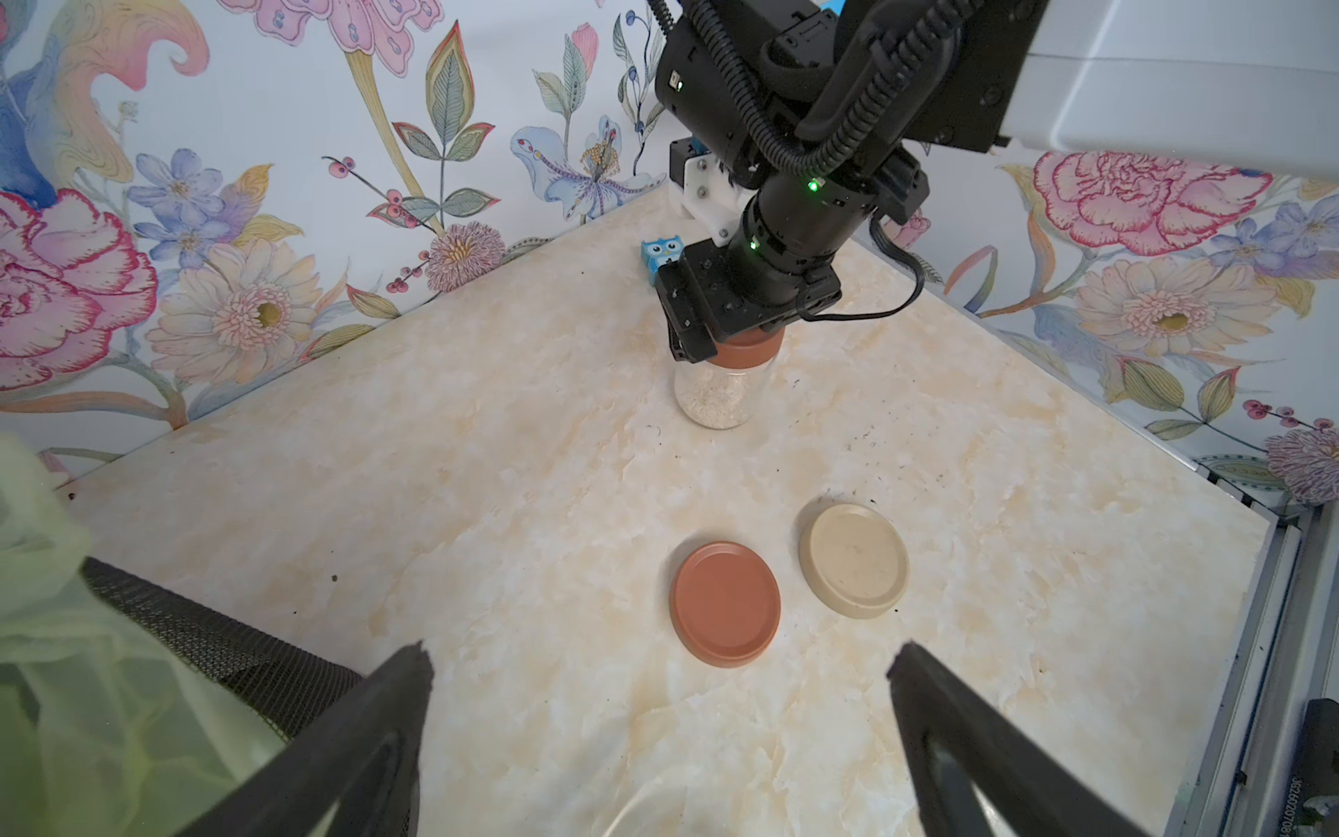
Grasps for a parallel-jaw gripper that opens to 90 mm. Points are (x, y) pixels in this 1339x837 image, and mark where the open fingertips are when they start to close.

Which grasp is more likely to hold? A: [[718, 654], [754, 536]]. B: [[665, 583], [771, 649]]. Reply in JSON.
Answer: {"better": "B", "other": "finger_hits_object"}

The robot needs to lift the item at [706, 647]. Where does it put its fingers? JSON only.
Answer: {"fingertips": [[667, 580], [772, 647]]}

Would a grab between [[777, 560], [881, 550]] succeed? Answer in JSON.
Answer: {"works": false, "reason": "finger_hits_object"}

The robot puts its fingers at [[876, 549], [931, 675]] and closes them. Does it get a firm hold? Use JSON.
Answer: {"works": false, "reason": "finger_hits_object"}

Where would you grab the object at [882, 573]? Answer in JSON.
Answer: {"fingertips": [[803, 520], [884, 620]]}

